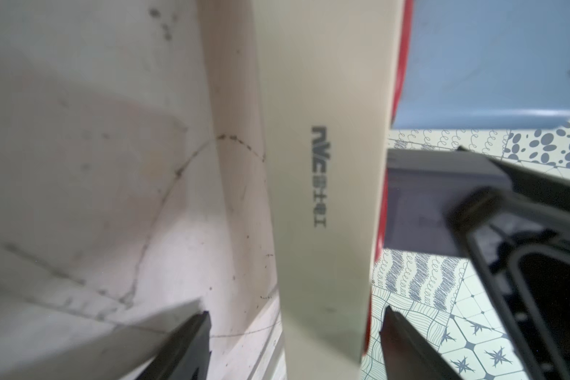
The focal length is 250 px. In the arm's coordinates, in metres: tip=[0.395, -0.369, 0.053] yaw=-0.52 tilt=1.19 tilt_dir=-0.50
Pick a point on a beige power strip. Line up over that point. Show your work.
Beige power strip: at (327, 23)
Spot straight below the gripper: (297, 327)
Error right in the picture ~ -0.009 m (measured parallel to the ground, though from here the point appears right of the landing spot)
Error up in the picture ~ 0.093 m
Picture right, in the arm's axes = (cos(yaw), sin(yaw)) = (cos(-0.52), sin(-0.52)) = (0.868, -0.497)
Picture up, in the arm's axes = (-sin(yaw), cos(yaw)) = (0.497, 0.868)
Move = error right * picture right + error up * picture up = -0.009 * (0.868, -0.497) + 0.093 * (0.497, 0.868) = (0.038, 0.085) m
Target = tip + move = (0.395, -0.369) + (0.038, 0.085) = (0.433, -0.284) m
Length of the move = sqrt(0.038**2 + 0.085**2) = 0.093 m
Lined up before moving (within 0.02 m)? 0.093 >= 0.02, so no
